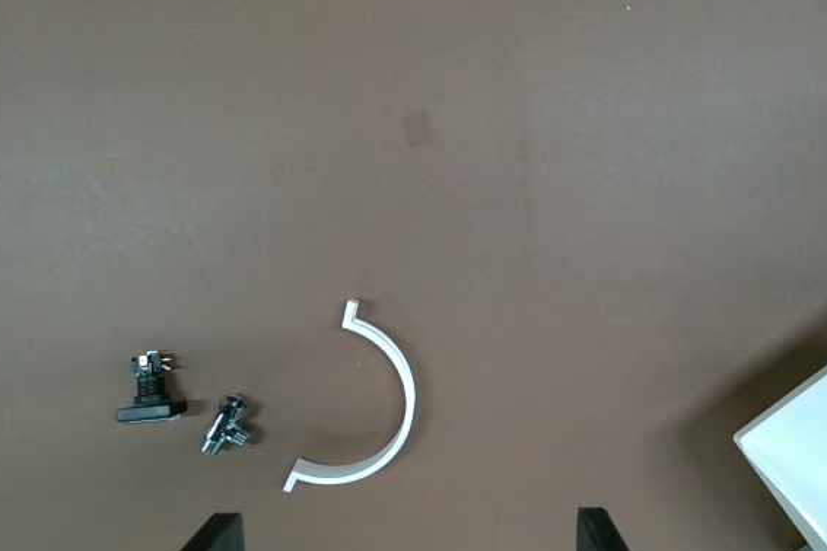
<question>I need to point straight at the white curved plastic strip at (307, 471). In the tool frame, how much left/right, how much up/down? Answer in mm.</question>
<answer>left 127 millimeters, then down 126 millimeters</answer>
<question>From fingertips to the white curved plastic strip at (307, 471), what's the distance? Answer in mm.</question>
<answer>409 millimeters</answer>
